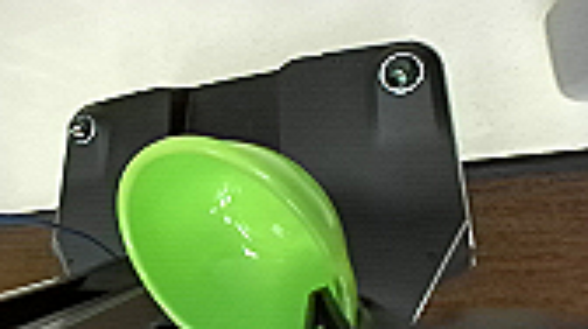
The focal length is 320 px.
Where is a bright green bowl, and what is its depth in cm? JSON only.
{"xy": [232, 239], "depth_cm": 17.6}
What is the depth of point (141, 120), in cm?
54.3
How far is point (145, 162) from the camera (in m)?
0.147
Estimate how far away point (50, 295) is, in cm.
23.8
